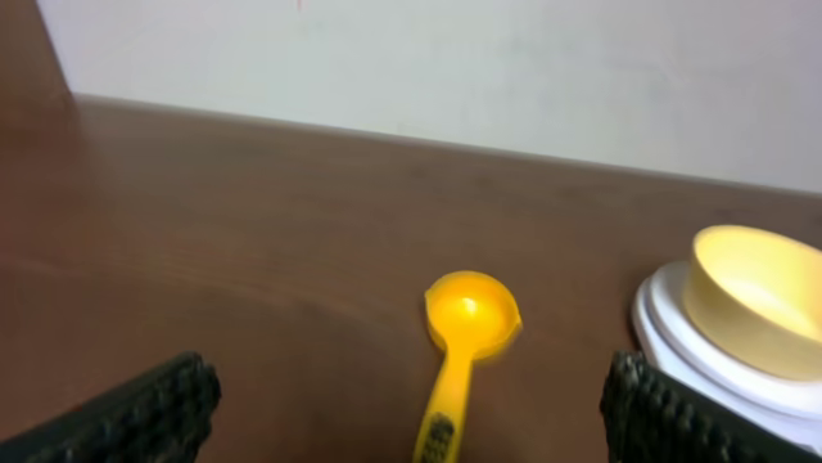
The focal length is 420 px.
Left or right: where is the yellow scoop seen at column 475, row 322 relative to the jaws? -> right
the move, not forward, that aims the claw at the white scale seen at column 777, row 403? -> right 223mm, down 133mm
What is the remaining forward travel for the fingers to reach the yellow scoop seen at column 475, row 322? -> 179mm
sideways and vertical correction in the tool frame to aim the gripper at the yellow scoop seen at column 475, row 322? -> right 46mm, down 125mm
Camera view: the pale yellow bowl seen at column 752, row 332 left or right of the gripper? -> right
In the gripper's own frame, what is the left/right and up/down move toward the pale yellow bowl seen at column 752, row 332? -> right 205mm, down 93mm
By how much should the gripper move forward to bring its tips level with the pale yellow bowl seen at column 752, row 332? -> 128mm
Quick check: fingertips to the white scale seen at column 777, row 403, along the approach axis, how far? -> 111mm
